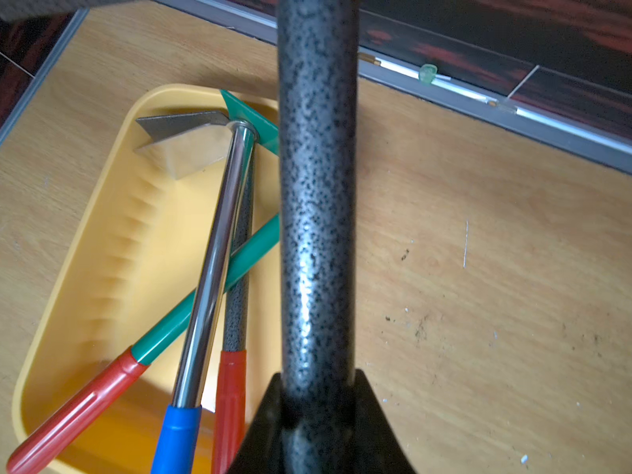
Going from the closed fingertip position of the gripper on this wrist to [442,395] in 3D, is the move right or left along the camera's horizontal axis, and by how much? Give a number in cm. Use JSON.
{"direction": "right", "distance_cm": 13.2}

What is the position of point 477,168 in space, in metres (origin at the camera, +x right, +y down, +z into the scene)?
(0.194, -0.077, 0.324)

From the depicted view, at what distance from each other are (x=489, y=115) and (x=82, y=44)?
0.60 meters

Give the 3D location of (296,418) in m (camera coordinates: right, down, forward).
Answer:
(-0.005, 0.040, 0.063)

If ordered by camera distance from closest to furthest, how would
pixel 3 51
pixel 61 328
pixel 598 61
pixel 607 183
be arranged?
pixel 61 328
pixel 598 61
pixel 607 183
pixel 3 51

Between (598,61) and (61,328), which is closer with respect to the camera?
(61,328)

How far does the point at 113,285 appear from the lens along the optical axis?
0.950 ft

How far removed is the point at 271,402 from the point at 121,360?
0.22 meters

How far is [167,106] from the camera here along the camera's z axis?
0.958 ft

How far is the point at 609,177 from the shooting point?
0.31m

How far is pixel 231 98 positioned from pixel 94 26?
1.147 ft

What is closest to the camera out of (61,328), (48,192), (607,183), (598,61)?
(61,328)

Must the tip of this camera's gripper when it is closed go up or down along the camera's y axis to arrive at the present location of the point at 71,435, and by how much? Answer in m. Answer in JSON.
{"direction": "down", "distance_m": 0.099}

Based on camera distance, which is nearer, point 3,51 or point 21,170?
point 21,170

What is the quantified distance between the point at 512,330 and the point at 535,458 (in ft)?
0.37

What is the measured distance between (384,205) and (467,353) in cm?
17.1

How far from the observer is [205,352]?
209mm

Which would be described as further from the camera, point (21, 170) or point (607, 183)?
point (21, 170)

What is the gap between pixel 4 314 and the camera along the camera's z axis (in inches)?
12.80

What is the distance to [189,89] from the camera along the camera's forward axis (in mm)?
292

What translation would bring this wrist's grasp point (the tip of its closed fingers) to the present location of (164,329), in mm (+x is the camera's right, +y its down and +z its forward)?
(-130, 25, 132)

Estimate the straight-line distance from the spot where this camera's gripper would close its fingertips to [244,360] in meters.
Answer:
0.18

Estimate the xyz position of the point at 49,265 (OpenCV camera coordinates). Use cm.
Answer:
(-34.3, 3.4, 33.3)

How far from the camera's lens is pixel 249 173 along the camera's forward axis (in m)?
0.28

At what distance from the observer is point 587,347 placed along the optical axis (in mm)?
280

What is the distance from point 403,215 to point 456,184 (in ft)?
0.24

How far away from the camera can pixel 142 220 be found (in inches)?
11.97
